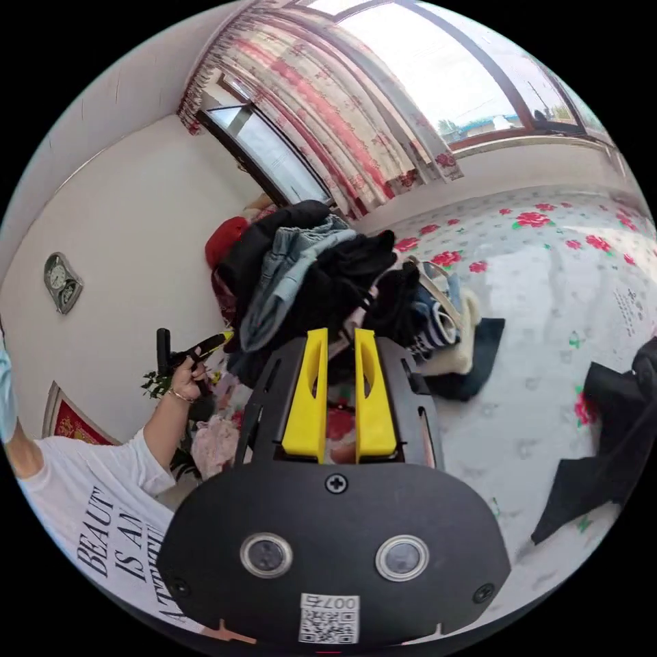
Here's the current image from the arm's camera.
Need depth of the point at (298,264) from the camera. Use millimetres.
~261 mm

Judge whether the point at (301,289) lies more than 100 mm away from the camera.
yes

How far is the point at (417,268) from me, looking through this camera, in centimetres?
~30.1 cm

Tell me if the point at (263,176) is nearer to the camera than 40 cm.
no

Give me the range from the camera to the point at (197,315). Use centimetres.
~127.1 cm

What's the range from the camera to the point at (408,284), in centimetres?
~29.9 cm

